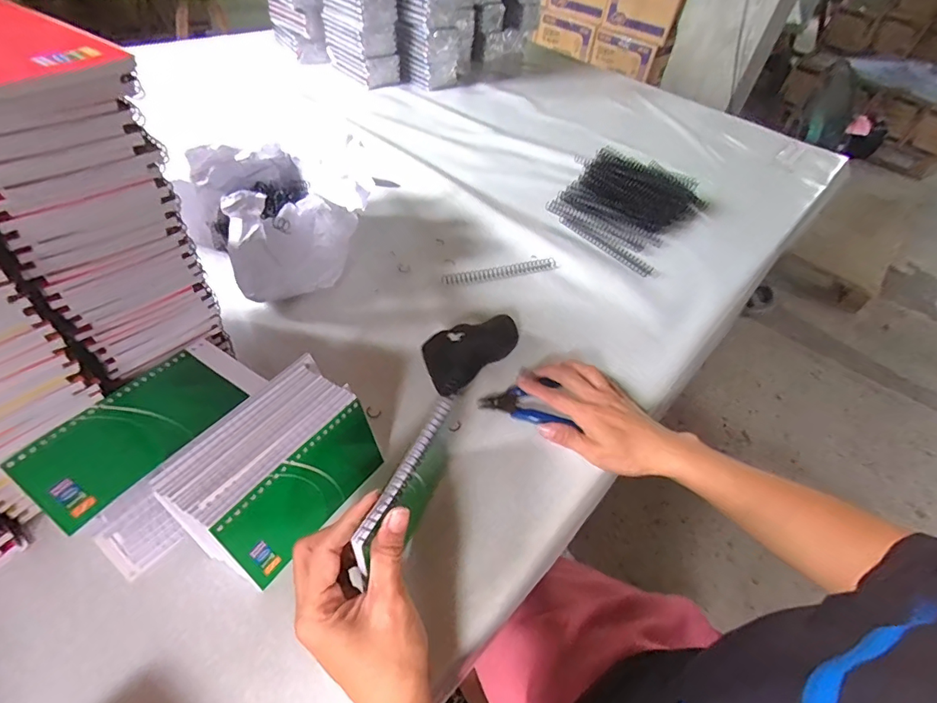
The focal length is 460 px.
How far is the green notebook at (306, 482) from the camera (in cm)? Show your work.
Edges: (234, 562), (369, 426)
Physical size: about 14.4 cm
Apparent size = sqrt((369 - 234)^2 + (562 - 426)^2) = 192 px
Distance from the camera = focal length * physical size / apparent size = 460 * 14.4 / 192 = 34.5 cm
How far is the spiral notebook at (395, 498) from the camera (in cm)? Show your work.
Edges: (454, 400), (348, 570)
Physical size: about 14.5 cm
Apparent size = sqrt((454 - 348)^2 + (570 - 400)^2) = 200 px
Distance from the camera = focal length * physical size / apparent size = 460 * 14.5 / 200 = 33.4 cm
